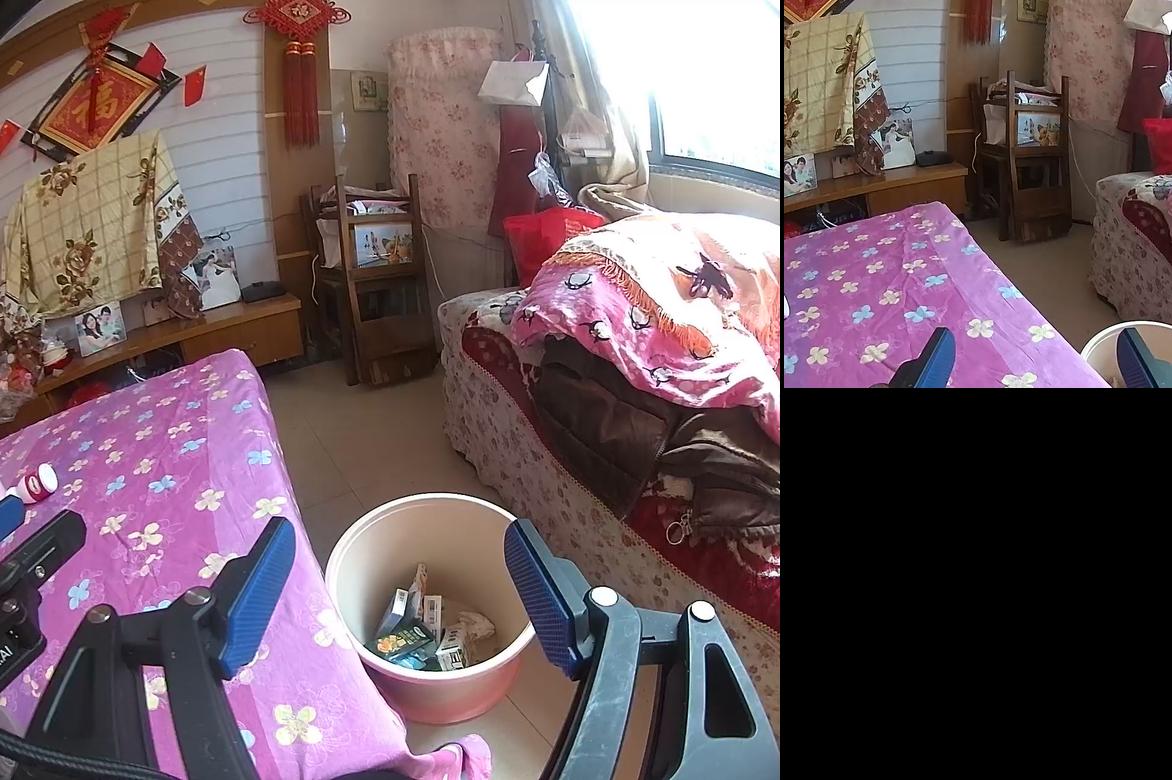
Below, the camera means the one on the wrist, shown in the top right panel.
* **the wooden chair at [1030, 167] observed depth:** 1.59 meters
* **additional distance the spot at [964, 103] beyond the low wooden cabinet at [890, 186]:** 0.36 meters
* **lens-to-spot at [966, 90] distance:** 1.79 meters
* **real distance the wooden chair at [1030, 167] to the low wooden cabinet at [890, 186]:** 0.74 meters
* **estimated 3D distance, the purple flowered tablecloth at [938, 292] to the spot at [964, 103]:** 1.54 meters
